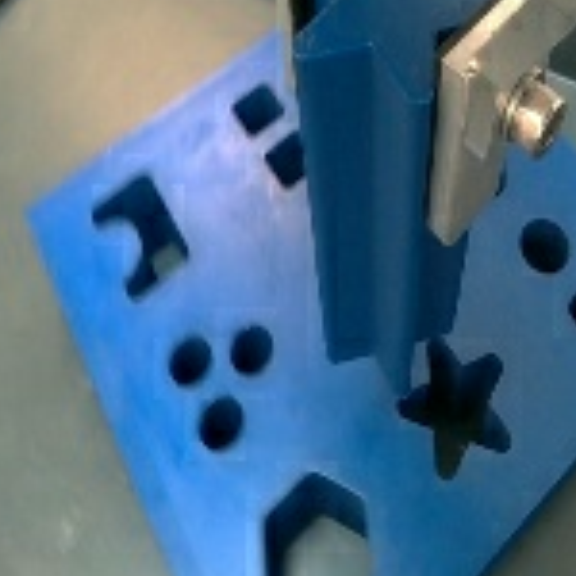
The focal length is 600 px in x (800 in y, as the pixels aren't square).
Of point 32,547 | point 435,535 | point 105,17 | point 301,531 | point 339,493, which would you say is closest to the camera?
point 435,535

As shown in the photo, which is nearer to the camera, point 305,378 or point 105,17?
point 305,378

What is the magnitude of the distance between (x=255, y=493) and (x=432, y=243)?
12.4 centimetres

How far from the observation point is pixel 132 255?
0.946 ft

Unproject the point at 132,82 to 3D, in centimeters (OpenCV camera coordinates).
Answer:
(-10.2, -10.2, 40.4)

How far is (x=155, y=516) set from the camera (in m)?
0.240

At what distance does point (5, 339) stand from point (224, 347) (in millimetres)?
147

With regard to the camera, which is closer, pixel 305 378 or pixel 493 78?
pixel 493 78

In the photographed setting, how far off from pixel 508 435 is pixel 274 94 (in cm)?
17.7

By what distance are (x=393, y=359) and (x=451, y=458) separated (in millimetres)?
110

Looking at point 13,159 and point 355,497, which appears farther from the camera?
point 13,159

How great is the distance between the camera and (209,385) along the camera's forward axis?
10.14 inches

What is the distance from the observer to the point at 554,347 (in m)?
0.241

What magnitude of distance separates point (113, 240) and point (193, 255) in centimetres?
4.1

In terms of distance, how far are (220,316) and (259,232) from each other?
1.42 inches

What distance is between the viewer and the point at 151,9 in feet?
1.412

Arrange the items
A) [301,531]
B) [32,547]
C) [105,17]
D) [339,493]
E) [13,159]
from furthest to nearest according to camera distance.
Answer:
[105,17], [13,159], [32,547], [301,531], [339,493]

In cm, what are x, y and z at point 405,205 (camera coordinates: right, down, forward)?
(2.6, -1.4, 12.9)

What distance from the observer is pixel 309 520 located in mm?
273

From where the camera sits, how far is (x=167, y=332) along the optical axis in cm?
27.0

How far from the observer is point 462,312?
0.829 ft

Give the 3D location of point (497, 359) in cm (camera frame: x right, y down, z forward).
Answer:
(8.8, 2.2, 24.4)

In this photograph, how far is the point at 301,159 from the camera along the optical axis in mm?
318
